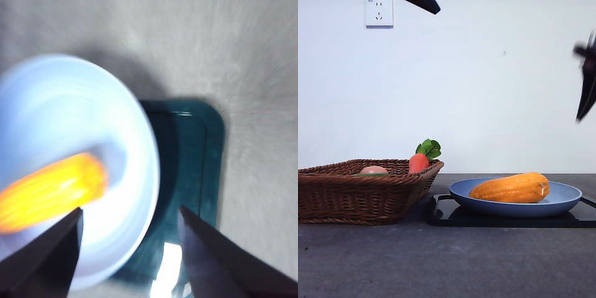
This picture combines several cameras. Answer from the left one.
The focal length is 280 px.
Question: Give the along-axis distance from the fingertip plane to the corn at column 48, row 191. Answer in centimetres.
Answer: 9.7

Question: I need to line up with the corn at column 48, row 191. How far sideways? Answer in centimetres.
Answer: 6.8 to the left

